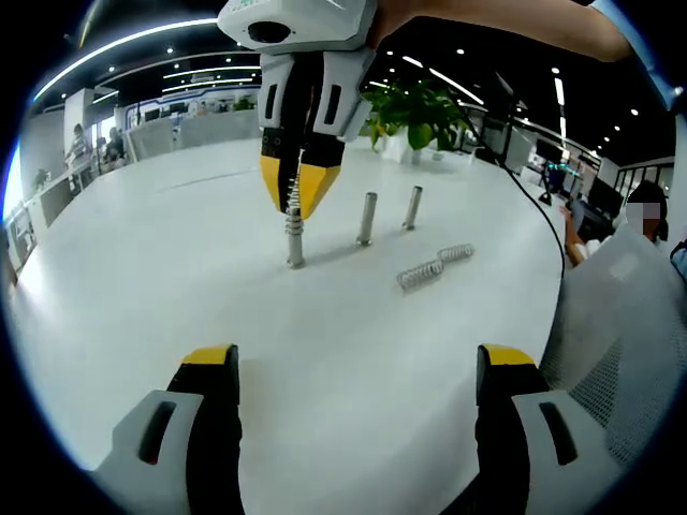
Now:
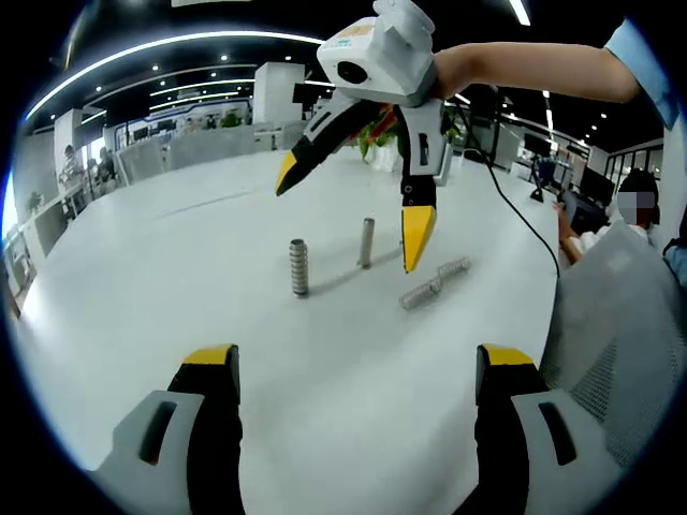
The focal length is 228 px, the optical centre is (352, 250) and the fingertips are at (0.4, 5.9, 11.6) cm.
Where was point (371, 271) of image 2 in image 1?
[371, 249]
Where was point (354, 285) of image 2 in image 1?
[352, 261]
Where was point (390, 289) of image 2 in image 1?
[388, 267]
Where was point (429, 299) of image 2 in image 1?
[429, 281]
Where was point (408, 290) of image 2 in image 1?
[407, 268]
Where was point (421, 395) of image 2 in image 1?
[417, 379]
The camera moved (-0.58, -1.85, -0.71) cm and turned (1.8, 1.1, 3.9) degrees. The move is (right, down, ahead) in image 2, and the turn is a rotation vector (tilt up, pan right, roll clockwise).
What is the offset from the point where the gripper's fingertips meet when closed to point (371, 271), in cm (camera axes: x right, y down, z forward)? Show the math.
In image 1: (371, 249)
Lens distortion: small
Without the rotation = (371, 249) rotated by (-1.8, -1.1, -3.9) degrees = (367, 255)
Shift in y = 255 − 271 = -16 px
Pixels from centre = 255 − 250 = 5 px
Depth = (focal length × move down − pixels from centre × move ahead) ÷ shift = (228 × (-1.85) − 5 × (-0.71)) ÷ (-16) = (-421.8 − (-3.55)) ÷ (-16) = -418.25 ÷ (-16) = 26.1 cm
Right of the camera ≈ 2.3 cm
Down from the camera ≈ 2.5 cm
From the fingertips = (right, down, depth) − fingertips = (2.3, 2.5, 26.1) − (0.4, 5.9, 11.6) = (1.9, -3.4, 14.5) cm
Between the fingers? no
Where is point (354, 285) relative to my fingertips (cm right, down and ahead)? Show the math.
In image 1: (352, 261)
Lens distortion: small
Without the rotation = (352, 261) rotated by (-1.8, -1.1, -3.9) degrees = (349, 268)
Shift in y = 268 − 285 = -17 px
Pixels from centre = 268 − 250 = 18 px
Depth = (focal length × move down − pixels from centre × move ahead) ÷ shift = (228 × (-1.85) − 18 × (-0.71)) ÷ (-17) = (-421.8 − (-12.78)) ÷ (-17) = -409.02 ÷ (-17) = 24.1 cm
Right of the camera = (x − centre x) × depth ÷ focal length = (354 − 352) × 24.1 ÷ 228 = 0.2 cm
Down from the camera = (y − centre y) × depth ÷ focal length = (285 − 250) × 24.1 ÷ 228 = 3.7 cm
From the fingertips = (right, down, depth) − fingertips = (0.2, 3.7, 24.1) − (0.4, 5.9, 11.6) = (-0.2, -2.2, 12.5) cm
Between the fingers? no
